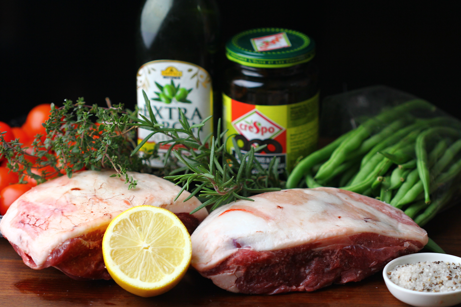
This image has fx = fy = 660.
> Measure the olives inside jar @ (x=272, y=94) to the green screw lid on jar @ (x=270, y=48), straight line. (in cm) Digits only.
3.8
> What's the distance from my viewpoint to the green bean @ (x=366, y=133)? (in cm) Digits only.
54.4
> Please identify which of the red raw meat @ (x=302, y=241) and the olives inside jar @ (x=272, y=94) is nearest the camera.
red raw meat
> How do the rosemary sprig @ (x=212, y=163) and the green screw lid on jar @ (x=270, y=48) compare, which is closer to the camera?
rosemary sprig
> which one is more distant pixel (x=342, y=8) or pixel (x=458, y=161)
pixel (x=342, y=8)
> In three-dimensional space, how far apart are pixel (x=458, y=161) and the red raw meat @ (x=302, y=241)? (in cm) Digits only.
18.1
